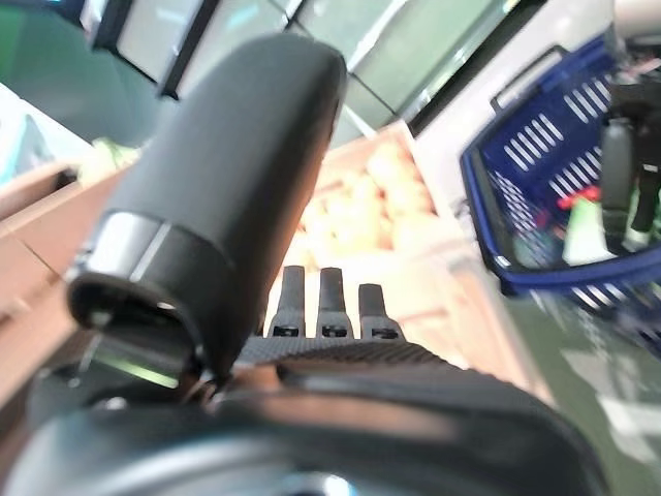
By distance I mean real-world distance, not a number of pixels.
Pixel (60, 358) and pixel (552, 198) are 32 in apart.
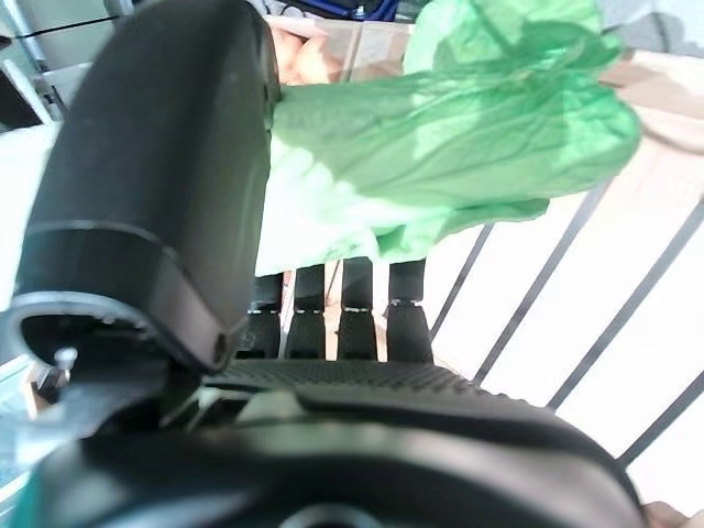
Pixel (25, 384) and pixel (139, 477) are 37 in apart.
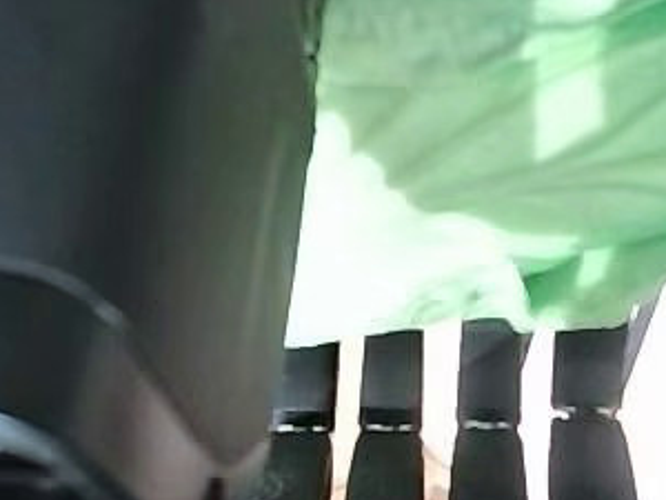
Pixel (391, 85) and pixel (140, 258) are 3 in apart.
